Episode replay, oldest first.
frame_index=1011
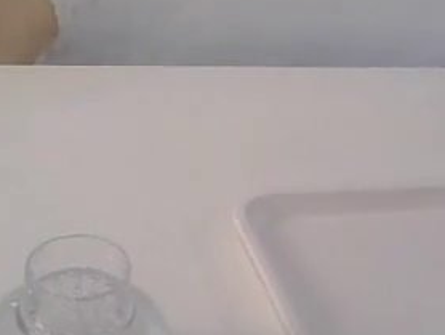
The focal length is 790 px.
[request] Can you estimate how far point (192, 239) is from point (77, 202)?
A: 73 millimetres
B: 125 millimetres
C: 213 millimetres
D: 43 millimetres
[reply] A
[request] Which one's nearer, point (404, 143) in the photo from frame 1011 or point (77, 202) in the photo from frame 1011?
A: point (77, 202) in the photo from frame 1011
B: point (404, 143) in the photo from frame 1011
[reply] A
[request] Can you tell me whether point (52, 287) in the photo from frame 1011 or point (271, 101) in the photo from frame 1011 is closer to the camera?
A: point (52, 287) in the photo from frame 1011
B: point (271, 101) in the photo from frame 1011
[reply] A
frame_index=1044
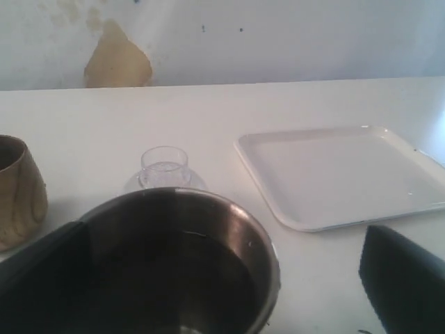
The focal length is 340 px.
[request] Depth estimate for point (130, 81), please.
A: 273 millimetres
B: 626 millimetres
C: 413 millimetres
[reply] B
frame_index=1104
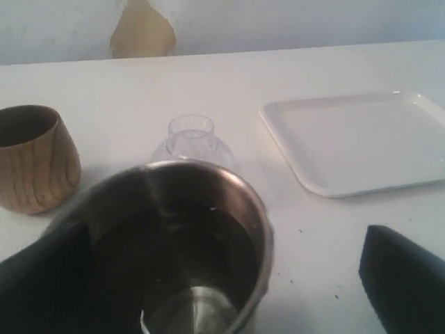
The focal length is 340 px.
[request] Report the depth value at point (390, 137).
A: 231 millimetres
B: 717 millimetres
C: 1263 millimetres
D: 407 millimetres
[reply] D
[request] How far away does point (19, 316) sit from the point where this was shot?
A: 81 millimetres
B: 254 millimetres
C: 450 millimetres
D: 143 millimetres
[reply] A
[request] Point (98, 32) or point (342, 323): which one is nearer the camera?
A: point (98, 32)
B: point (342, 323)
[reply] B
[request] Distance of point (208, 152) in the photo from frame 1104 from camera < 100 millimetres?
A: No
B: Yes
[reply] A
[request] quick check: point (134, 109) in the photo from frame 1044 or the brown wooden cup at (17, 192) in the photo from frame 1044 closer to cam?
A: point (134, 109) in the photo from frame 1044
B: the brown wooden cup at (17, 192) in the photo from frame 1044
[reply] B
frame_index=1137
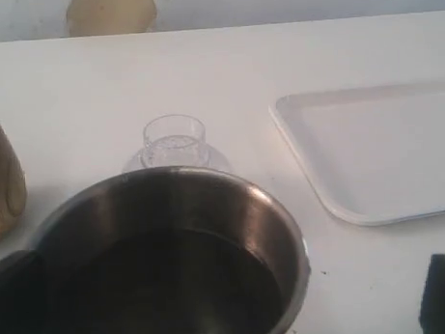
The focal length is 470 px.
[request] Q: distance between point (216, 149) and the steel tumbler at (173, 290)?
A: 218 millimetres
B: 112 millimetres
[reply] A
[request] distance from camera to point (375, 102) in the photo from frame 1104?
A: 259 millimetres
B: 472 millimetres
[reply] B
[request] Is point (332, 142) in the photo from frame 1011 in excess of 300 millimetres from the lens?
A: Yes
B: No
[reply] A
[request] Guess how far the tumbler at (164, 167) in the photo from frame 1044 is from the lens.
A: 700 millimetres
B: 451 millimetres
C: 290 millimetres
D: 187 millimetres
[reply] C
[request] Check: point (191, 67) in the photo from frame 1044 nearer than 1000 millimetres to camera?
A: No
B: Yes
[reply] B
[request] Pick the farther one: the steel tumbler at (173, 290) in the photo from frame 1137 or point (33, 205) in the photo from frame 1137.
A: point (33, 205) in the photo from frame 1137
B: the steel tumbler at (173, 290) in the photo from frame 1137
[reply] A
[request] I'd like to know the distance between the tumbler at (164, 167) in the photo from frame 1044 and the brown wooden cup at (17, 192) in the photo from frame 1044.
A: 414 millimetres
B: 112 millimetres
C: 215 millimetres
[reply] B
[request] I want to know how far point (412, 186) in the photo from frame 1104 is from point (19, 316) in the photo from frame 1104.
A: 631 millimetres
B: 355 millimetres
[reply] B
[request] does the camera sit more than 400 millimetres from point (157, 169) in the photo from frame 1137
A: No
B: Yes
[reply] A
